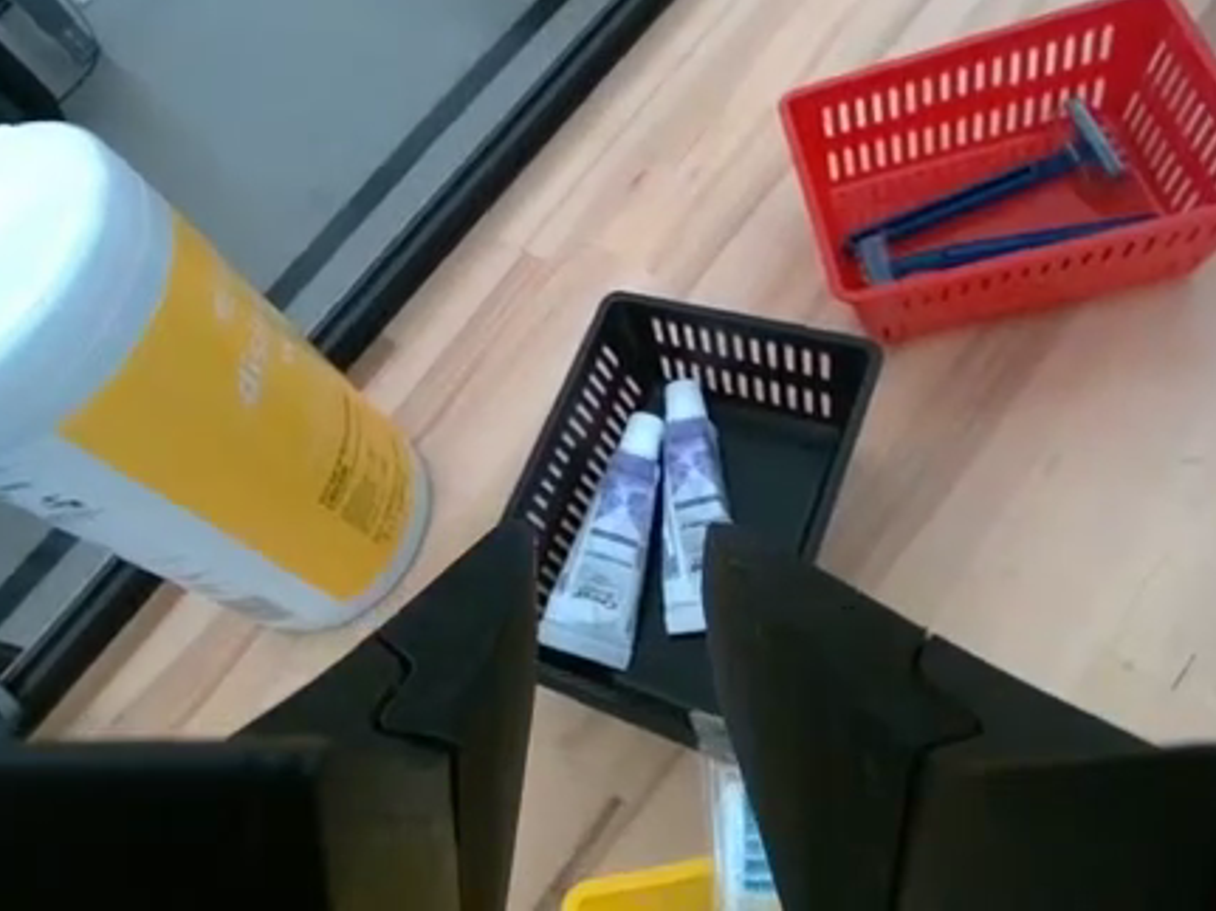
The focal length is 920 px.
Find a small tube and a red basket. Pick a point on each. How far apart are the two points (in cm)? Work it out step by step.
Small tube: at (593, 604), depth: about 35.6 cm
Red basket: at (907, 131), depth: about 40.1 cm
Difference across the image: about 24.4 cm
Depth difference = 40.1 - 35.6 = 4.5 cm
Distance = sqrt(difference across the image^2 + depth difference^2) = sqrt(24.4^2 + 4.5^2) = 24.8 cm
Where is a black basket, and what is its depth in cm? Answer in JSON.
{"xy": [788, 376], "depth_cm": 35.9}
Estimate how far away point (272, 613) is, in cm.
38.1
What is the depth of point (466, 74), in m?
1.88
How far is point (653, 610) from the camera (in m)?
0.36
